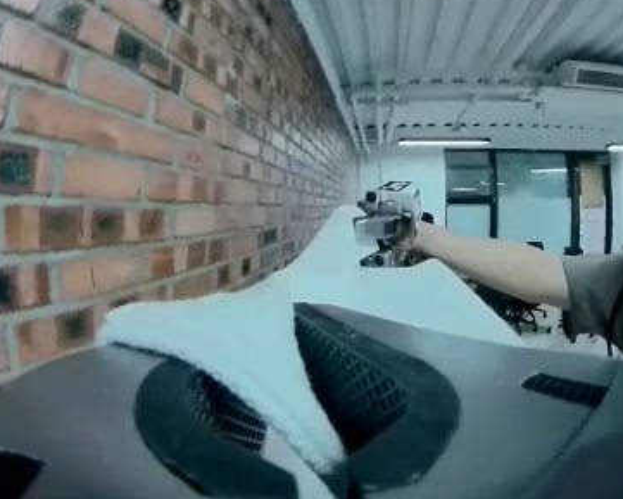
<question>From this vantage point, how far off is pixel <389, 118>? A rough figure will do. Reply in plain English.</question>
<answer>Pixel <389, 118> sits about 2.9 meters away.</answer>
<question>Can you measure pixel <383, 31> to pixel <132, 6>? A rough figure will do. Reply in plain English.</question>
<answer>Estimated: 2.0 meters.</answer>
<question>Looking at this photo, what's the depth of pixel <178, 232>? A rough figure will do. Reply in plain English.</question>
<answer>The camera is 0.4 meters from pixel <178, 232>.</answer>
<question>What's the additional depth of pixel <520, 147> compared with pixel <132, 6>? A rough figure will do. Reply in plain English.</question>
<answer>I'd say 3.5 meters.</answer>
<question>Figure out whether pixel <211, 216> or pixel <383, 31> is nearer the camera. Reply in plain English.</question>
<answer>The nearer one is pixel <211, 216>.</answer>
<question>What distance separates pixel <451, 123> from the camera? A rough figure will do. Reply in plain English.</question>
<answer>Approximately 3.6 meters.</answer>
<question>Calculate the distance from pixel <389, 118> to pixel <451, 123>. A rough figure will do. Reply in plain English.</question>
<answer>Looks like 1.5 meters.</answer>
